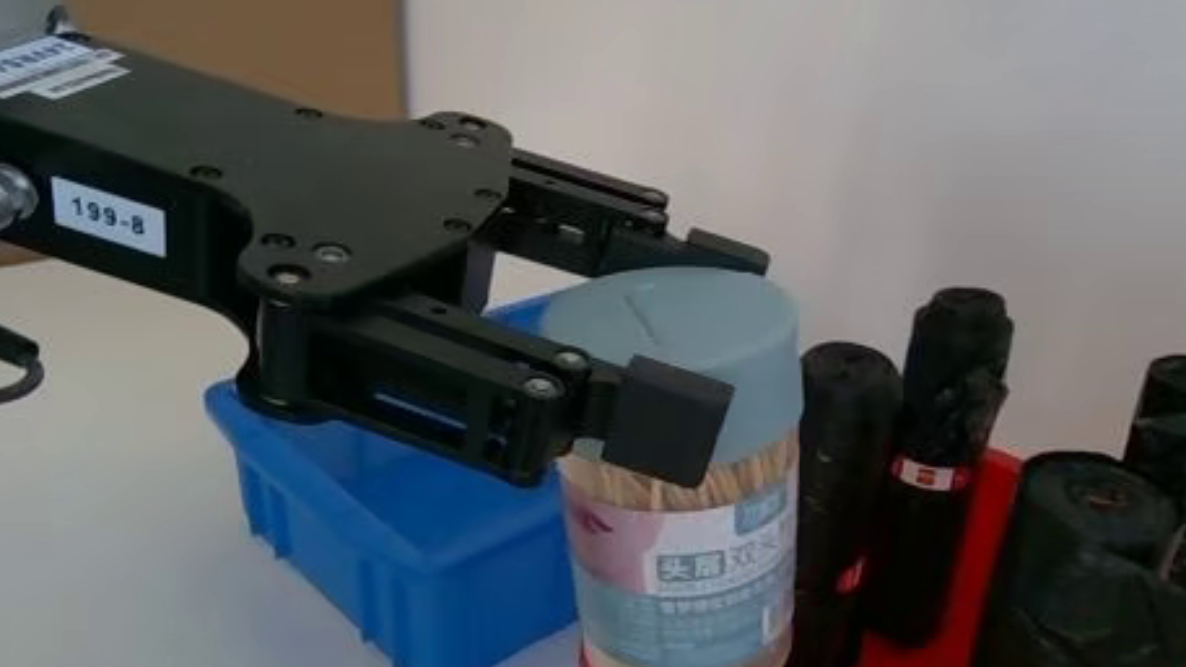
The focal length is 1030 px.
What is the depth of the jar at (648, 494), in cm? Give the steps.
Physical size ≈ 4.4 cm
Endpoints: (568, 505), (797, 476)
Size in the image = sqrt((797 - 568)^2 + (505 - 476)^2) = 231 px
Depth = focal length * physical size / size in the image = 1030 * 4.4 / 231 = 19.6 cm
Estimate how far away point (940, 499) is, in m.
0.420
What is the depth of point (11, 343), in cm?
21.4
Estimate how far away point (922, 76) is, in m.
0.559
